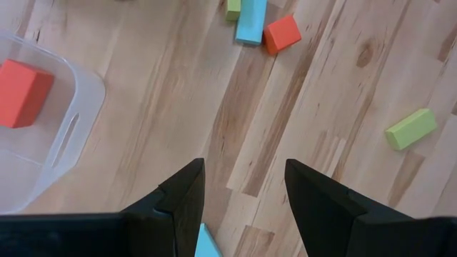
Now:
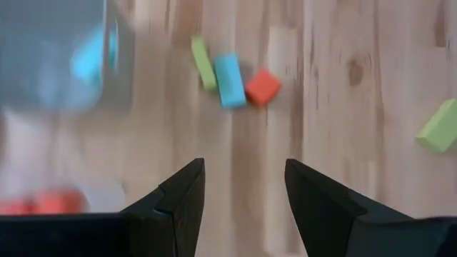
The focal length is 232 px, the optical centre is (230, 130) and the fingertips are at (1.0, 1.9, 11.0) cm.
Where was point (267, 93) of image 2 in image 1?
[284, 41]
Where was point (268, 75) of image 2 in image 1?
[293, 23]
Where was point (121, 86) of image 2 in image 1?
out of view
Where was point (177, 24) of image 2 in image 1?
out of view
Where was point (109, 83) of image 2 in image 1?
out of view
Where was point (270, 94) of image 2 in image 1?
[285, 44]
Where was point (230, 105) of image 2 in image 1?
[244, 39]
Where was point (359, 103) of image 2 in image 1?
[356, 85]
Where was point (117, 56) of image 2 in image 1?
out of view
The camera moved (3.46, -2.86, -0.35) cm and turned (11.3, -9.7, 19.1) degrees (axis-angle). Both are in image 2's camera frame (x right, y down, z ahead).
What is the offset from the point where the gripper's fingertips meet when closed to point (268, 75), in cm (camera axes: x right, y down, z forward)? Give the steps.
In image 1: (293, 23)
Lens distortion: small
With the camera's turn undone = (293, 23) rotated by (-11.3, 9.7, -19.1) degrees = (299, 50)
Disparity in x = 299 − 268 = 31 px
Pixels from centre = 299 − 230 = 69 px
Depth = (focal length × move right − pixels from centre × move ahead) / disparity = (232 × 3.46 − 69 × (-0.35)) / 31 = (802.72 − (-24.15)) / 31 = 826.87 / 31 = 26.7 cm
Right of the camera = (x − centre x) × depth / focal length = (268 − 230) × 26.7 / 232 = 4.4 cm
Down from the camera = (y − centre y) × depth / focal length = (75 − 130) × 26.7 / 232 = -6.3 cm
From the fingertips = (right, down, depth) − fingertips = (4.4, -6.3, 26.7) − (1.0, 1.9, 11.0) = (3.4, -8.2, 15.7) cm
Between the fingers? no
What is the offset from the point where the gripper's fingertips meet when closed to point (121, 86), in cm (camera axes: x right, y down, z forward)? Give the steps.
In image 1: out of view, so can't triangulate
Depth by eye ≈ 27.0 cm
Right of the camera = (x − centre x) × depth / focal length = (121 − 230) × 27.0 / 232 = -12.7 cm
Down from the camera = (y − centre y) × depth / focal length = (86 − 130) × 27.0 / 232 = -5.1 cm
From the fingertips = (right, down, depth) − fingertips = (-12.7, -5.1, 27.0) − (1.0, 1.9, 11.0) = (-13.7, -7.0, 16.0) cm
Between the fingers? no
